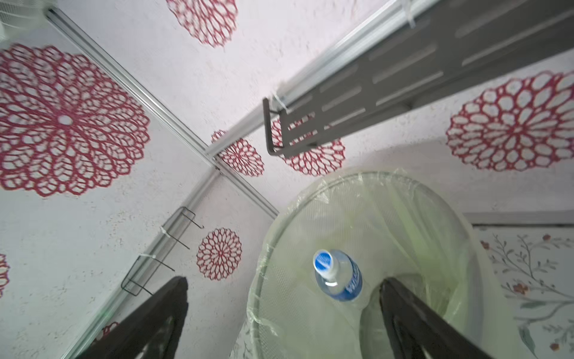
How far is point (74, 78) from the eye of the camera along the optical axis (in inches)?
21.99

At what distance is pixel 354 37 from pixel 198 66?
0.37 meters

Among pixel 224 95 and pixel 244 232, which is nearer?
pixel 224 95

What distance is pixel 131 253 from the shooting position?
1.894ft

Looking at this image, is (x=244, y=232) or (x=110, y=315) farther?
(x=244, y=232)

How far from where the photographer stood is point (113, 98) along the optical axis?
1.987 ft

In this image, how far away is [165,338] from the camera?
0.08 m

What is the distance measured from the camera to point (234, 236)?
30.84 inches

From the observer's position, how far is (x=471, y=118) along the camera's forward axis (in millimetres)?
318

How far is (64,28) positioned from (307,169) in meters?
0.76

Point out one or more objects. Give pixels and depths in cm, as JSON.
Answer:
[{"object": "blue label", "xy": [352, 290], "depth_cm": 29.8}, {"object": "bin", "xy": [310, 310], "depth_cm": 33.1}]

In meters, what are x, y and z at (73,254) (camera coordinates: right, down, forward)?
(-0.536, 0.189, 0.507)

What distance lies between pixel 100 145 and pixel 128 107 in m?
0.14

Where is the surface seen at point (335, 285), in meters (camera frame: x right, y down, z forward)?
(0.073, 0.149, 0.290)

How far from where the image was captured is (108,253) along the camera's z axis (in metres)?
0.55

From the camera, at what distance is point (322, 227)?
0.36 metres

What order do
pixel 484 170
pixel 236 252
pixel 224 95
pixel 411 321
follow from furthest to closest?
pixel 236 252 > pixel 224 95 > pixel 484 170 > pixel 411 321

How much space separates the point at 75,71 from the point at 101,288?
22.18 inches
